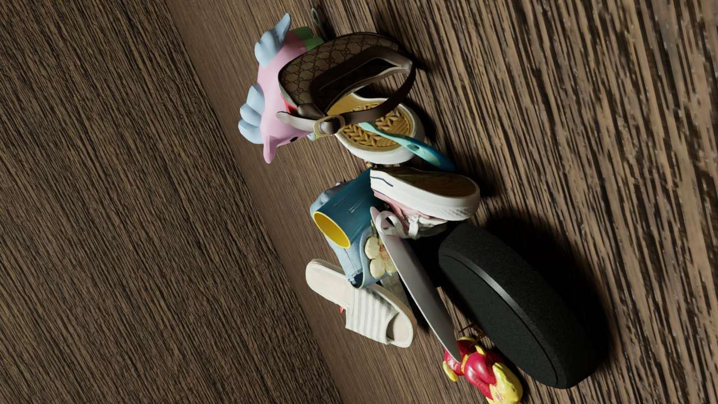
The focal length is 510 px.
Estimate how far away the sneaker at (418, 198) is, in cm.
65.1
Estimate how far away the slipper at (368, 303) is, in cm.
102.4
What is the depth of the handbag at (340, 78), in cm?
59.0
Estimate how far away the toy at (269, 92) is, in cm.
81.6
